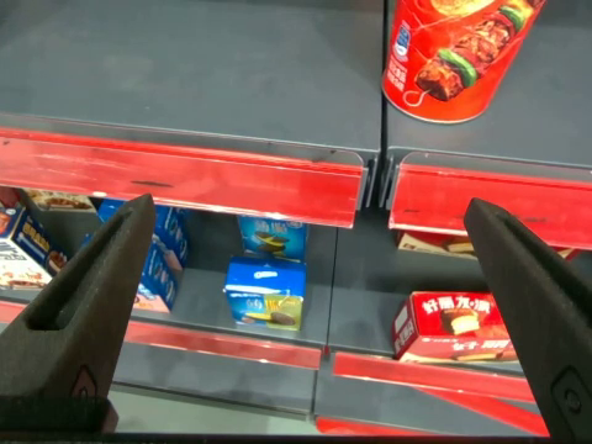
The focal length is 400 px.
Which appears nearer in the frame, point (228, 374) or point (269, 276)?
point (269, 276)

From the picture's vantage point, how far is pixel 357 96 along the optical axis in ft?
0.827

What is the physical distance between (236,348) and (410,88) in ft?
1.545

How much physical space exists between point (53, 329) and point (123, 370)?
0.960 m

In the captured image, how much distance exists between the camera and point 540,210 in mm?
227

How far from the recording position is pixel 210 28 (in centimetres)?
29.2

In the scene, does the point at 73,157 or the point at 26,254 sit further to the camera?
the point at 26,254

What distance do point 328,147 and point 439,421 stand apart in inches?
32.74

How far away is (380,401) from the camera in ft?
2.874

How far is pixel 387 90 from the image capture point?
0.246 m

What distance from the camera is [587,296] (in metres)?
0.086

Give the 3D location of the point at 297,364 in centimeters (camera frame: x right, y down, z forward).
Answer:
(0.2, 20.8, 58.9)

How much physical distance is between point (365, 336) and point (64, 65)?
0.483 meters

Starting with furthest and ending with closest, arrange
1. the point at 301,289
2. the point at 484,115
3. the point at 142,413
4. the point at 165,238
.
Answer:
the point at 142,413 > the point at 165,238 > the point at 301,289 > the point at 484,115

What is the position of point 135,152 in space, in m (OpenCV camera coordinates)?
(-0.096, -0.041, 0.236)

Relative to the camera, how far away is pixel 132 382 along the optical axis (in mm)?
895

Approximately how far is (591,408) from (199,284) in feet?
1.909

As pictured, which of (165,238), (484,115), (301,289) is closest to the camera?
(484,115)

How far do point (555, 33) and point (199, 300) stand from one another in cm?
52.0

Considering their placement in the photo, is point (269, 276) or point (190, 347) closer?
point (269, 276)

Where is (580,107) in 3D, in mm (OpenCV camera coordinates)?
(169, -68, 243)

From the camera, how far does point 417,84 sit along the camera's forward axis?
22.4 centimetres

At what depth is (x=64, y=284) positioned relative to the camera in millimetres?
84
